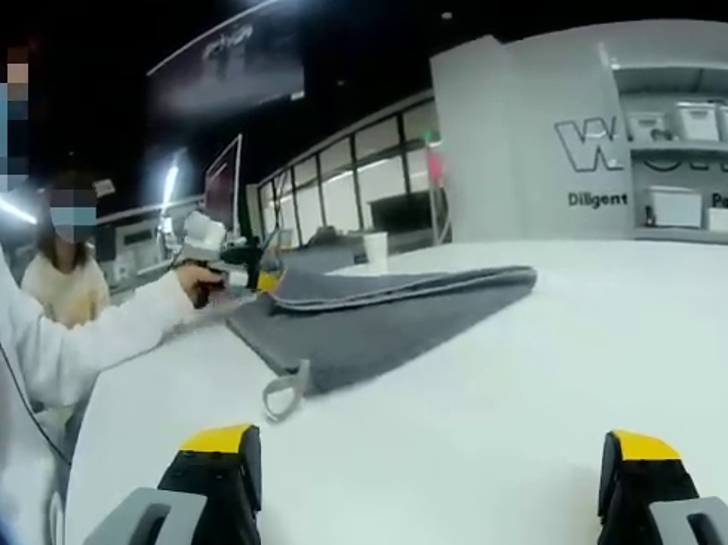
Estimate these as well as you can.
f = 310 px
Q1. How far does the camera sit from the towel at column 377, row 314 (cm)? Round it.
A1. 35 cm

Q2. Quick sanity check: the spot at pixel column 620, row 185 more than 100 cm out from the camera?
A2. yes

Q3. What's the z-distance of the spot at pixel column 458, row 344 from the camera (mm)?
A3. 266 mm

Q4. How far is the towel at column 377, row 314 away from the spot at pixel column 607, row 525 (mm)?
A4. 307 mm

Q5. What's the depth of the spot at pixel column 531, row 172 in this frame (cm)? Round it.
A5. 234 cm

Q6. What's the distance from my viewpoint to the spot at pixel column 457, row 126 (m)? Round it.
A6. 2.66 m

